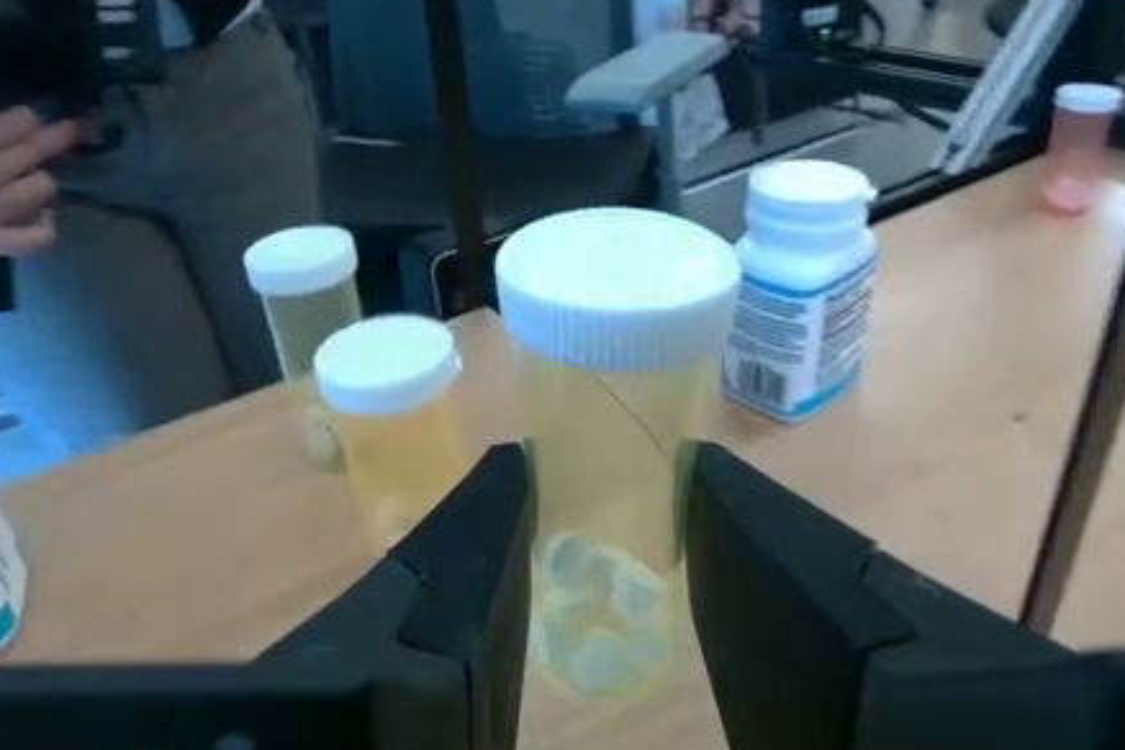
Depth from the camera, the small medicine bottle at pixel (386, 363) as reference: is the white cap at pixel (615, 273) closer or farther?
closer
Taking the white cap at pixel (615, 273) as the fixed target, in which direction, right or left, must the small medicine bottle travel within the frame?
right
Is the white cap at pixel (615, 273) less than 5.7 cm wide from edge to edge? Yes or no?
yes
